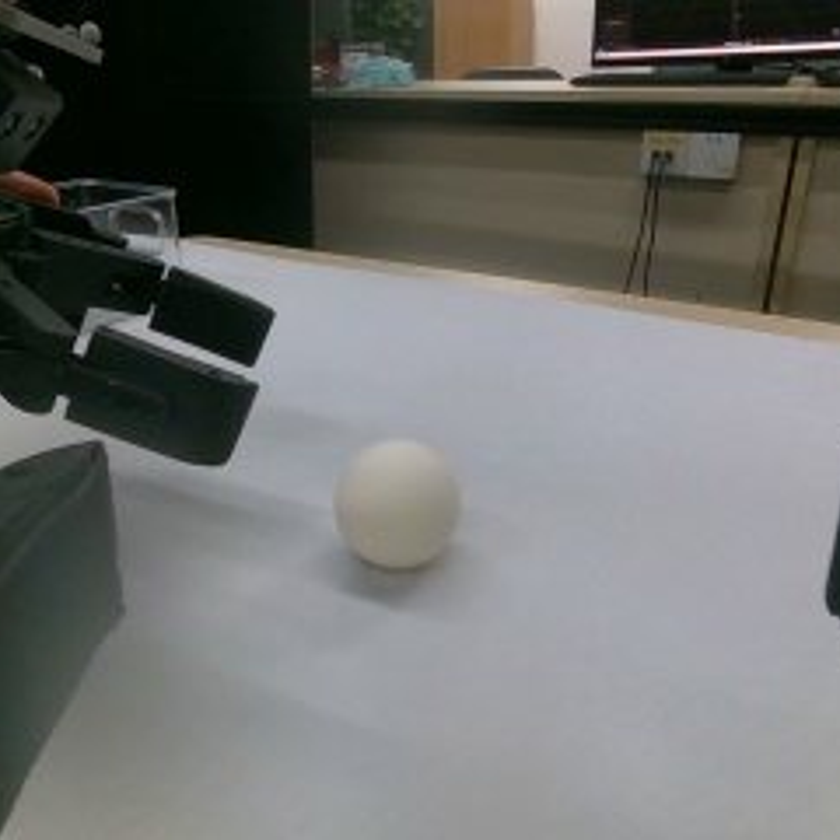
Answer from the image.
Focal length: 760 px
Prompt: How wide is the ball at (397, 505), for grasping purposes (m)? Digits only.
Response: 0.039

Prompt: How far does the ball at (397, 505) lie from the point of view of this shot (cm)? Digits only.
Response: 22.6

